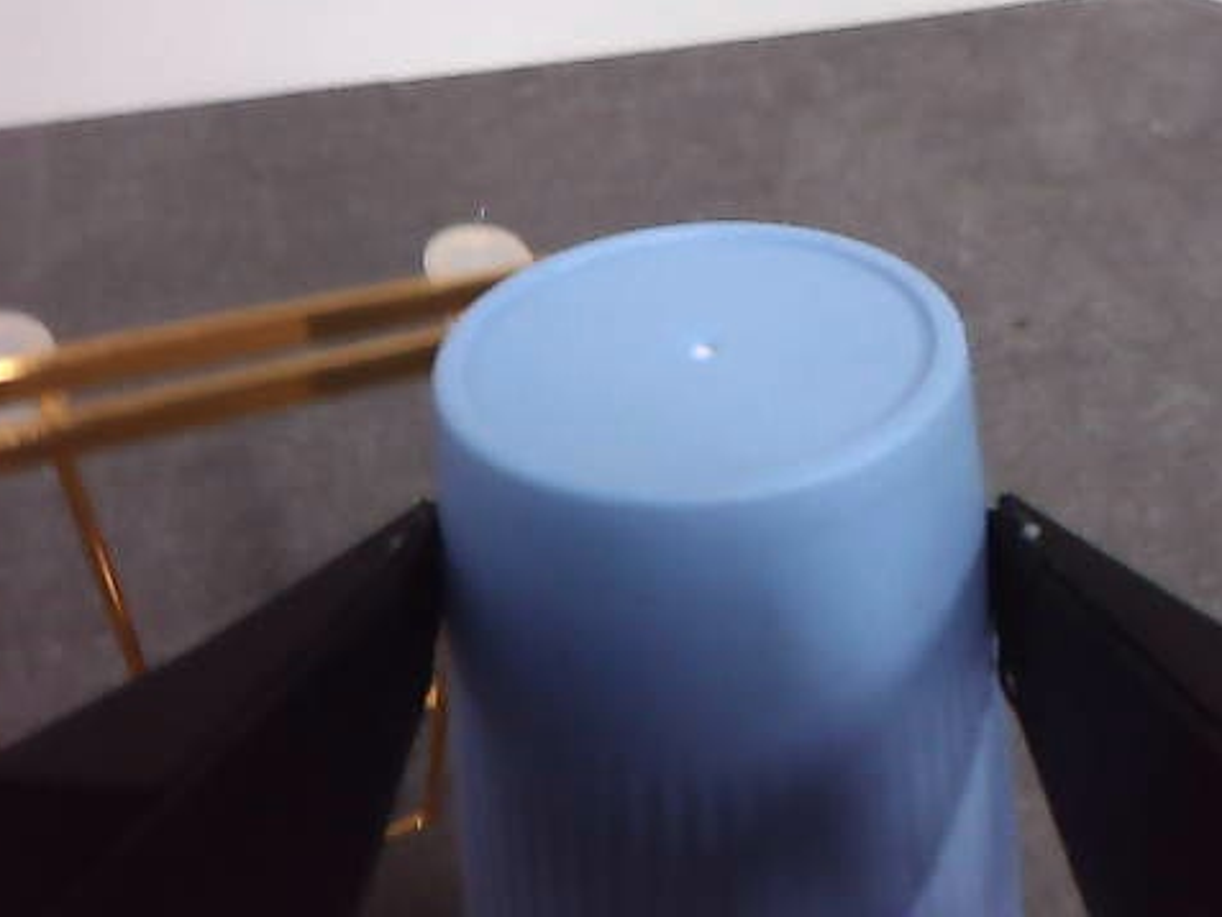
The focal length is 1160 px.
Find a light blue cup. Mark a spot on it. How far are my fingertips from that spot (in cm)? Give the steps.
Where the fingertips would meet: at (714, 539), depth ~ 13.3 cm
Light blue cup: at (728, 705), depth ~ 10.4 cm
Ahead = object depth - fingertip depth = 10.4 - 13.3 = -2.9 cm
Right of the fingertips ~ 0.1 cm
Down from the fingertips ~ 0.9 cm
Total distance = sqrt(ahead**2 + right**2 + down**2) = sqrt((-2.9)**2 + 0.1**2 + 0.9**2) = 3.0 cm
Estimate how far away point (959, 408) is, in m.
0.113
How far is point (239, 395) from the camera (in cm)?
14.4
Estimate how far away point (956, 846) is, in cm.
11.7
